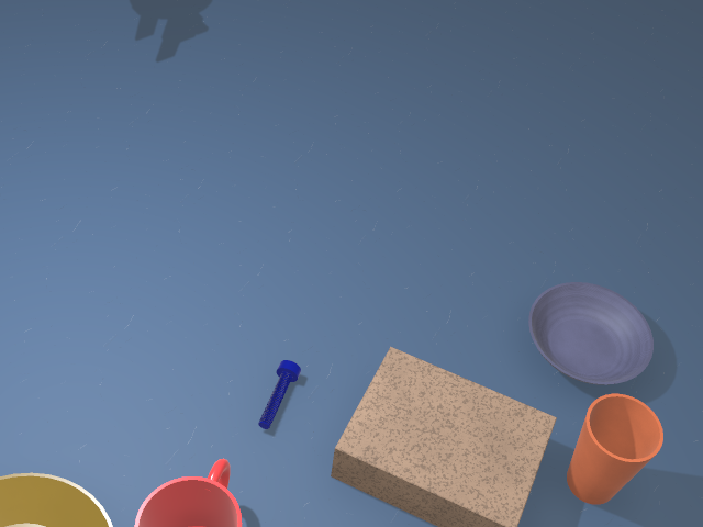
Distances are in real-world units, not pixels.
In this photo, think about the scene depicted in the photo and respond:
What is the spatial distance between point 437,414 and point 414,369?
0.053m

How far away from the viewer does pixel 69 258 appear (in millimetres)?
983

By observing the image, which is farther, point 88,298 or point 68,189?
point 68,189

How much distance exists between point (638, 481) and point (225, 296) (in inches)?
18.14

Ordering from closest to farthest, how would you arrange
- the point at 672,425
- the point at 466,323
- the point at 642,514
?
the point at 642,514 → the point at 672,425 → the point at 466,323

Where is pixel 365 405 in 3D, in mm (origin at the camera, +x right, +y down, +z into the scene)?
(13, 131, 829)

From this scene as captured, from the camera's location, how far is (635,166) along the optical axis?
116.5 cm

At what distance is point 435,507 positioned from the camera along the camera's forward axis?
0.793 metres

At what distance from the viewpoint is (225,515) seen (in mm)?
756

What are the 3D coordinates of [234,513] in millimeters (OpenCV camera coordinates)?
(-94, 202, 728)

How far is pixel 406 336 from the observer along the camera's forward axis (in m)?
0.953

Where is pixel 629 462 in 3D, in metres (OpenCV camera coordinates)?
(0.238, 0.170, 0.760)

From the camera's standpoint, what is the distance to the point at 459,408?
0.835 metres

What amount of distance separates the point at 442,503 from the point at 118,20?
84.1cm

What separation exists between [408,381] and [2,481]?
1.213 feet

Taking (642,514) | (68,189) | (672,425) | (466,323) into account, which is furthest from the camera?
(68,189)

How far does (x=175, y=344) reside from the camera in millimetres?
922

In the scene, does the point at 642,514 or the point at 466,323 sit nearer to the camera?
the point at 642,514

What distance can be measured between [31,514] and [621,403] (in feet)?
1.740

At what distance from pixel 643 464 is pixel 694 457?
0.146 m

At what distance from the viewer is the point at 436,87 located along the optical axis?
4.053ft

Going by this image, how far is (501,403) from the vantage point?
843 millimetres
